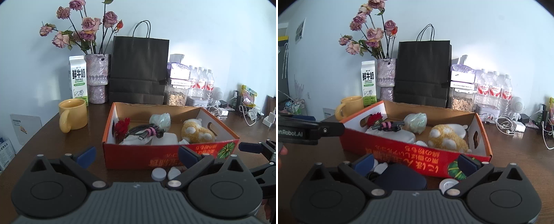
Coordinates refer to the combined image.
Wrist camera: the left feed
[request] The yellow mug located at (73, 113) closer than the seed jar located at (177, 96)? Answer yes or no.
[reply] yes
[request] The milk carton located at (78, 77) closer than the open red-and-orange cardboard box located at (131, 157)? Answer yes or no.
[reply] no
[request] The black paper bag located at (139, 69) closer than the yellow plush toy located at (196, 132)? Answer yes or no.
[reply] no
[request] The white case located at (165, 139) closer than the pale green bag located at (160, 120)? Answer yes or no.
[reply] yes
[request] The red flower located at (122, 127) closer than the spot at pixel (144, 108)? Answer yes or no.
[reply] yes
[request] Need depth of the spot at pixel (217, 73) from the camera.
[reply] 0.665 m
